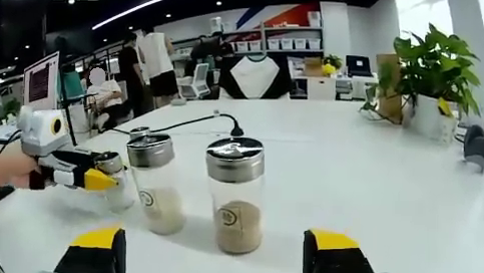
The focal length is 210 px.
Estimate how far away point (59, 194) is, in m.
0.345
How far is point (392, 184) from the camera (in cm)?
26.8
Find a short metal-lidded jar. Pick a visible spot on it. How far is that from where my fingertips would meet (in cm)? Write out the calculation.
Where the fingertips would meet: pixel (231, 224), depth: about 12.8 cm
Short metal-lidded jar: pixel (234, 160), depth: about 17.2 cm
Ahead = object depth - fingertip depth = 17.2 - 12.8 = 4.4 cm
Right of the fingertips: about 0.6 cm
Down from the fingertips: about -3.8 cm
Straight-line distance = sqrt(ahead^2 + right^2 + down^2) = sqrt(4.4^2 + 0.6^2 + (-3.8)^2) = 5.8 cm
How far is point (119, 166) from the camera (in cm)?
28.5
